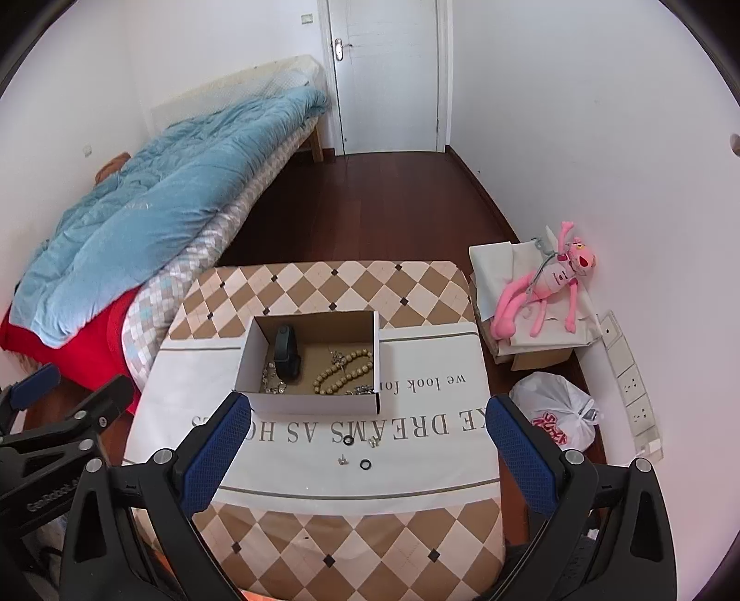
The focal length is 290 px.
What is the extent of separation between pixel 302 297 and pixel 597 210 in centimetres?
84.6

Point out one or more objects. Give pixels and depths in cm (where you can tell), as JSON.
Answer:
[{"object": "blue quilt", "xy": [152, 222], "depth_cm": 50.7}, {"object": "white plastic bag", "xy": [559, 416], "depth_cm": 56.6}, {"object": "door", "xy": [388, 74], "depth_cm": 169.9}, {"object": "dark watch", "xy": [286, 357], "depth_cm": 36.8}, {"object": "white cardboard box", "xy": [318, 403], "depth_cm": 32.2}, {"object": "wooden bead bracelet", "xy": [344, 372]}]

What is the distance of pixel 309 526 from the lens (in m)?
0.255

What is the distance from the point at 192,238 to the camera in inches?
25.12

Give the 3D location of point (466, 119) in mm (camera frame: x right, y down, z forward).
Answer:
(672, -1275, 1627)

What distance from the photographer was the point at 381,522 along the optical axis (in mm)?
258

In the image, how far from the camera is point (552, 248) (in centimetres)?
79.9

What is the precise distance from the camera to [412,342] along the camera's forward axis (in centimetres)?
43.0

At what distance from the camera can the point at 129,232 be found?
466 millimetres

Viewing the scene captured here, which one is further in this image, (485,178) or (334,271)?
(485,178)

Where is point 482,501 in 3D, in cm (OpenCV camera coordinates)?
(13.9, 24.2, 26.3)

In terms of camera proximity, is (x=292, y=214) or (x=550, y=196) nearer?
(x=550, y=196)

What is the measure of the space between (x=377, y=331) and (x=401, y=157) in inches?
86.00

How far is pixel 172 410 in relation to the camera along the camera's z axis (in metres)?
0.358

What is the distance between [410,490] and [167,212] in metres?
0.742

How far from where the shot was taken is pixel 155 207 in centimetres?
52.3

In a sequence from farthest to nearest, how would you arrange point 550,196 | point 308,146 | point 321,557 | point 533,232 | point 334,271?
1. point 308,146
2. point 533,232
3. point 550,196
4. point 334,271
5. point 321,557

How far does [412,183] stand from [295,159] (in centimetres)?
110.8
